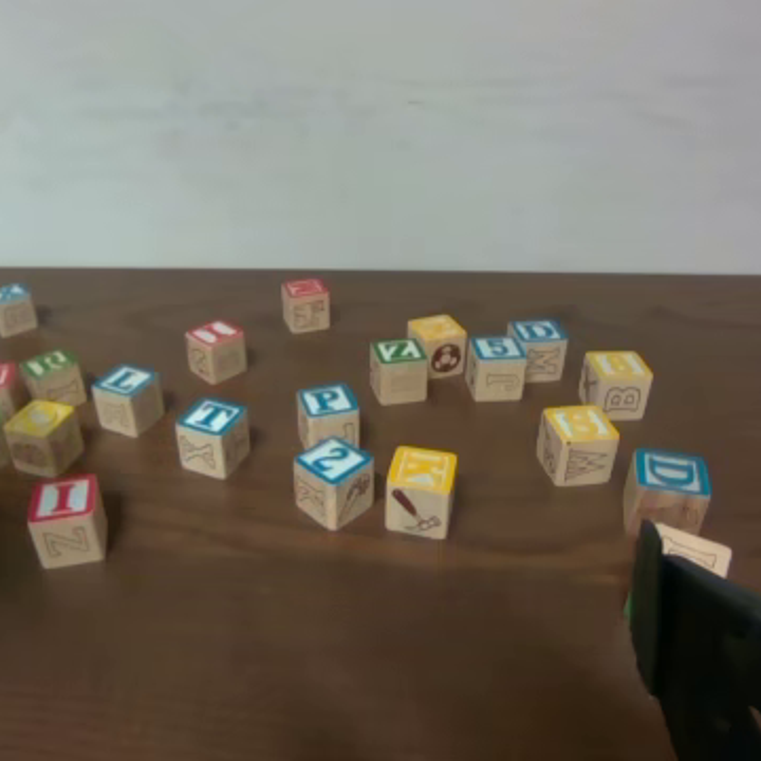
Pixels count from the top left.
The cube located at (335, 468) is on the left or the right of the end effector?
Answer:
Right.
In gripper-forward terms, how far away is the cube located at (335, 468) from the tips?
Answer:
Roughly 0.215 m.
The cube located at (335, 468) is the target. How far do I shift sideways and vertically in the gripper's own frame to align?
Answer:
Right 0.024 m and down 0.108 m.
